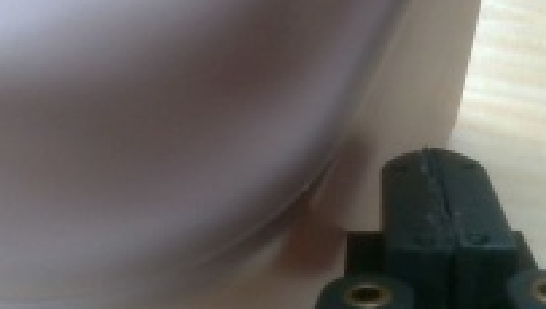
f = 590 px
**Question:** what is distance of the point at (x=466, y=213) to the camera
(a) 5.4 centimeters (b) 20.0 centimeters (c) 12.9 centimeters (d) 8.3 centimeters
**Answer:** d

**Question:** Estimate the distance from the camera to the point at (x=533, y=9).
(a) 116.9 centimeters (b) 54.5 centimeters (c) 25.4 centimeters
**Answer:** c

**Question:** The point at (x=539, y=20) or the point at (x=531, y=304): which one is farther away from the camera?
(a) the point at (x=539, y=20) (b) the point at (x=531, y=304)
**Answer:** a

